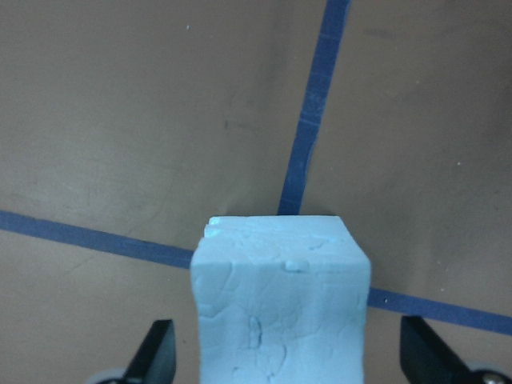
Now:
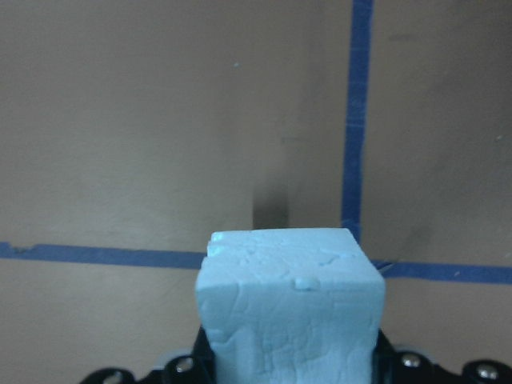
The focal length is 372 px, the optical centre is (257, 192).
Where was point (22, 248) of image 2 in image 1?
out of view
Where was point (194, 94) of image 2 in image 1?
[131, 50]
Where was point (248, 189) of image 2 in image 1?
[178, 171]
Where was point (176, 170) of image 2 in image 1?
[98, 134]
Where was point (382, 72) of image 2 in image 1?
[349, 68]
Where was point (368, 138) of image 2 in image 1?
[320, 139]
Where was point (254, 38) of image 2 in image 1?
out of view
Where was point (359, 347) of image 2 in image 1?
moved
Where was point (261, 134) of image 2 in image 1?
[202, 111]
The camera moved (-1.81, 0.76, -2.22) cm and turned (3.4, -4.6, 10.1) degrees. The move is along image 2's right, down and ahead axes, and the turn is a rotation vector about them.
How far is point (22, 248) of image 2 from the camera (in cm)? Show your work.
In image 1: out of view, so can't triangulate
Depth ≈ 21.1 cm
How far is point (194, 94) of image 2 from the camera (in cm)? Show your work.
In image 1: (131, 50)
Lens distortion: small
Corrected for the turn = (131, 50) rotated by (-3.4, 4.6, -10.1) degrees = (146, 98)
Shift in x = 146 - 194 = -48 px
Pixels from centre = 146 - 257 = -111 px
Depth = (focal length × move right - pixels from centre × move ahead) / shift = (372 × (-1.81) - (-111) × (-2.22)) / (-48) = (-673.32 - 246.42) / (-48) = -919.74 / (-48) = 19.2 cm
